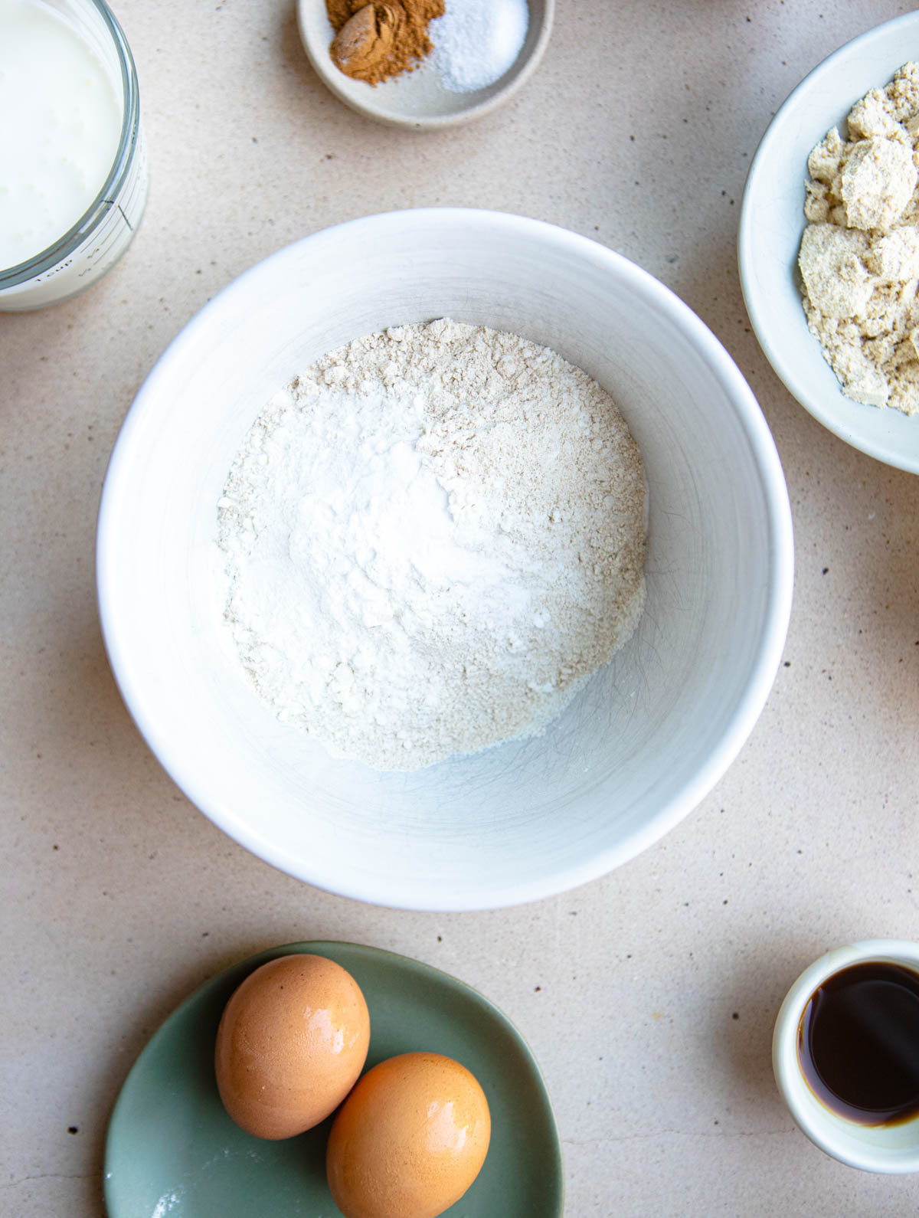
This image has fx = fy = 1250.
- the brown egg located at 290,1046–the white mixing bowl located at 613,715 distance (mm): 143
- camera range to the white mixing bowl located at 613,715 (mm): 385
- deeper of the point at 338,306 and the point at 514,182: point at 514,182
- range to the brown egg located at 290,1046 (mm): 385
- the bowl rim located at 758,660 depth estimate (mm): 349
